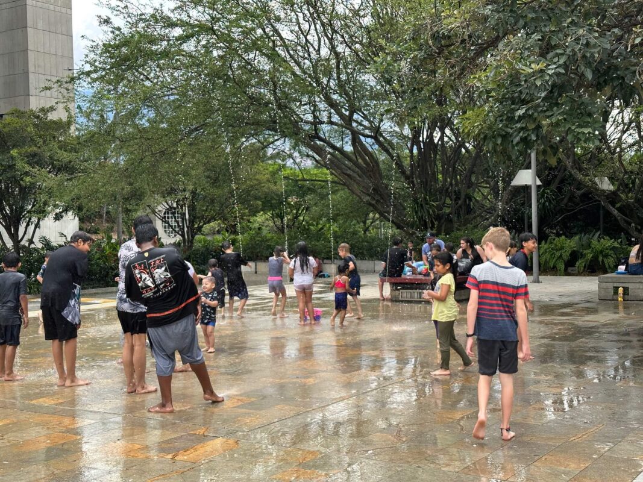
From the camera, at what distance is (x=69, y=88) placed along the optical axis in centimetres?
2639

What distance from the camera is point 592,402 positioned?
7.40 metres

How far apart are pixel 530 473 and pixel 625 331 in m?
7.72

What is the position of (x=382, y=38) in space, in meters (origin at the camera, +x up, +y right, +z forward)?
(5.54, 1.68, 20.22)

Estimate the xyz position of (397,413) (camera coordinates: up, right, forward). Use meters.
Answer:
(-1.67, 0.73, 7.15)

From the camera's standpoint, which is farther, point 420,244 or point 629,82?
point 420,244

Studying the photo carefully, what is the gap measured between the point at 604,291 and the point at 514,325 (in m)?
11.6

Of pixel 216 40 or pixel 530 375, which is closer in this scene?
pixel 530 375

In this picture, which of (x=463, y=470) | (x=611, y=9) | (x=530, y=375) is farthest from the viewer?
(x=611, y=9)

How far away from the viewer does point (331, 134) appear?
83.2 ft

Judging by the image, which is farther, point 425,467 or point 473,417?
point 473,417

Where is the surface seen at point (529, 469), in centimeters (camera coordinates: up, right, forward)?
(-165, 150, 533)

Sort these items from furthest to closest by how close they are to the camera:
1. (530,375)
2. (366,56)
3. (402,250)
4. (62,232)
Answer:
1. (62,232)
2. (366,56)
3. (402,250)
4. (530,375)

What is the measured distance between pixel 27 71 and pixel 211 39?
2037 cm

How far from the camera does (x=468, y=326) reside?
6301 mm

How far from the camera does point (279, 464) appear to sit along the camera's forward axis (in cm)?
564

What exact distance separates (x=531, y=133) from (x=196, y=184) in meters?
16.4

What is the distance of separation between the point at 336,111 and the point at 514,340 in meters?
16.1

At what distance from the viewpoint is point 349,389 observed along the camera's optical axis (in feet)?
27.2

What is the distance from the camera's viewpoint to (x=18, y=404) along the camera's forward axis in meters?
7.99

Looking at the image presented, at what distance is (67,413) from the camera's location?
24.5ft

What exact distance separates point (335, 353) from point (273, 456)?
16.3 ft

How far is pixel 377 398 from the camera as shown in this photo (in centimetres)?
783
